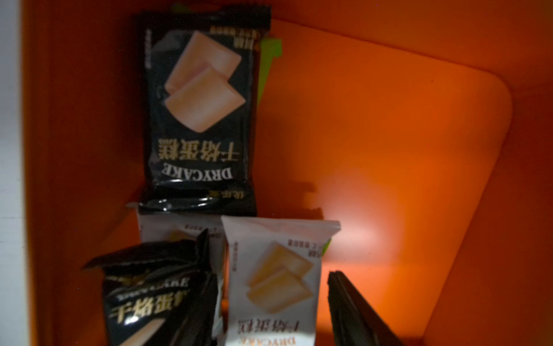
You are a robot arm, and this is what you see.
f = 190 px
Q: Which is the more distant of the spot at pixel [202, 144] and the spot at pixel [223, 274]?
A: the spot at pixel [223, 274]
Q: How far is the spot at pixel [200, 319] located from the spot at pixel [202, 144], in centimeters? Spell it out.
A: six centimetres
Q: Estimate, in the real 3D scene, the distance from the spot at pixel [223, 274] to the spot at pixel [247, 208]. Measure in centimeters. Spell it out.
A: four centimetres
